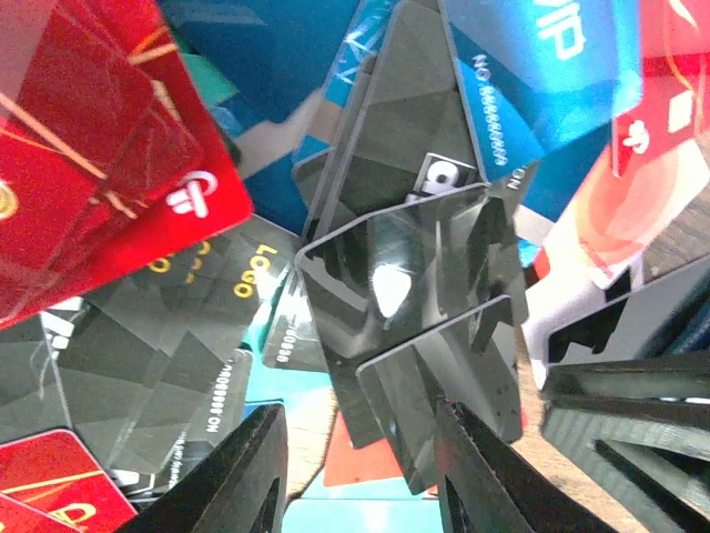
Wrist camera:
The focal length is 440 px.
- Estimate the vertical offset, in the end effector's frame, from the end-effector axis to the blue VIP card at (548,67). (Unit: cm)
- Up: 7.2 cm
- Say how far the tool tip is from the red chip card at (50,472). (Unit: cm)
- About 8.7 cm
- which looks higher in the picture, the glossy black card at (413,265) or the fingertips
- The glossy black card at (413,265)
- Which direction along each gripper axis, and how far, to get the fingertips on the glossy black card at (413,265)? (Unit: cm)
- Right: 1.4 cm, then up: 2.1 cm, then forward: 4.0 cm
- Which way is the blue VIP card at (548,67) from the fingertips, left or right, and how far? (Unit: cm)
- Right: 4.6 cm
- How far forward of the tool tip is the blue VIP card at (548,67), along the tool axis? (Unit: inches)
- About 1.8 in
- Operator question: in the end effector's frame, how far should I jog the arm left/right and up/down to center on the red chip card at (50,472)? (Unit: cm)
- Left: 8.3 cm, then down: 2.5 cm
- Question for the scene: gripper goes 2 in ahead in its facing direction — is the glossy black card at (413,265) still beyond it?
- No
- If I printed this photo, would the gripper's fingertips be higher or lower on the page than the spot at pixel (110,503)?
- Higher
